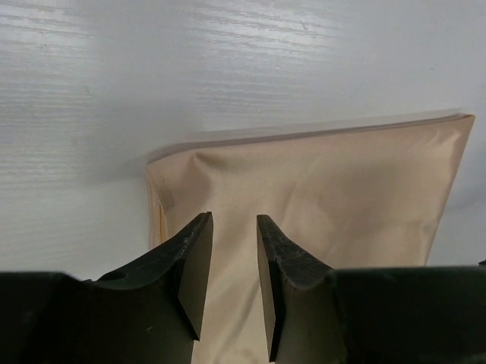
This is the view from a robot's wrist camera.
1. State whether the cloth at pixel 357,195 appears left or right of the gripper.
Right, that's it.
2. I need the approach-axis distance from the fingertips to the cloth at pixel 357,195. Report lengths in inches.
Roughly 2.3 in.
